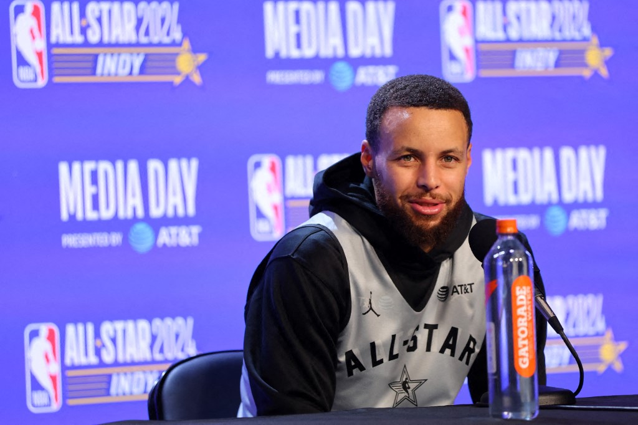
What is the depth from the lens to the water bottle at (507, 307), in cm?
642.1
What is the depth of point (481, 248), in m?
6.595
